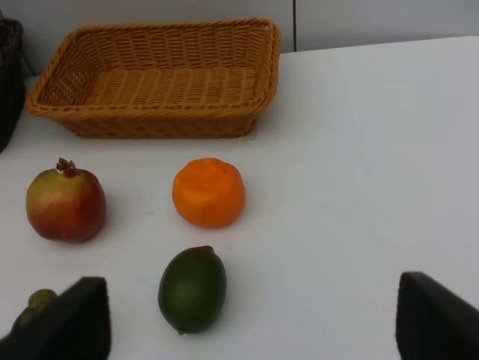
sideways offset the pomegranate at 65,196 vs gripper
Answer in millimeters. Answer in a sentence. The horizontal offset in the image from the tool tip to the pomegranate at 65,196 is 165 mm to the left.
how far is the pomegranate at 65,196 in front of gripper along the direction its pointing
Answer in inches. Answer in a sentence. Counting only the direction the gripper points, the pomegranate at 65,196 is ahead of the jaw tips by 11.4 in.
